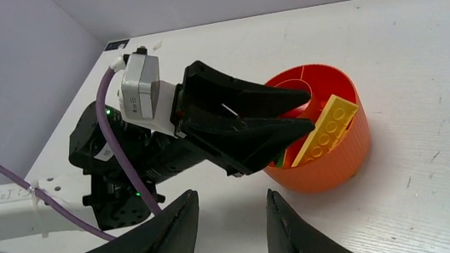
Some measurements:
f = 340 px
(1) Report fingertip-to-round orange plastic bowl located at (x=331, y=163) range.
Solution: roughly 23.9 cm
